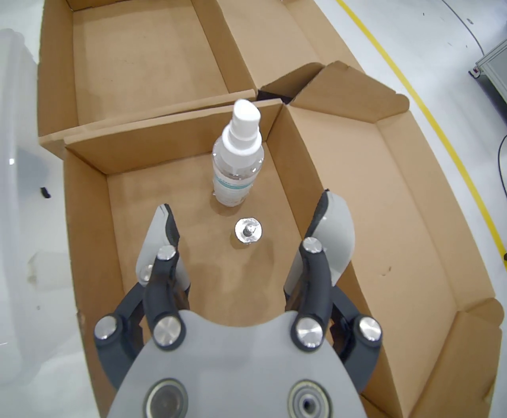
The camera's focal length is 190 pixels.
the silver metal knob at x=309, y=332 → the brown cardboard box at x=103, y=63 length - 15.2 inches
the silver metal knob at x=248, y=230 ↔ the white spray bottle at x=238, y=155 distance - 4.3 inches
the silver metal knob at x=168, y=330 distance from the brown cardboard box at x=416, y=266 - 10.9 inches
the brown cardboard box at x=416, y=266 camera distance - 8.3 inches
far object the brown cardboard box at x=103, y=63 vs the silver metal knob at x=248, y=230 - the brown cardboard box
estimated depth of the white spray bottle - 4.7 inches
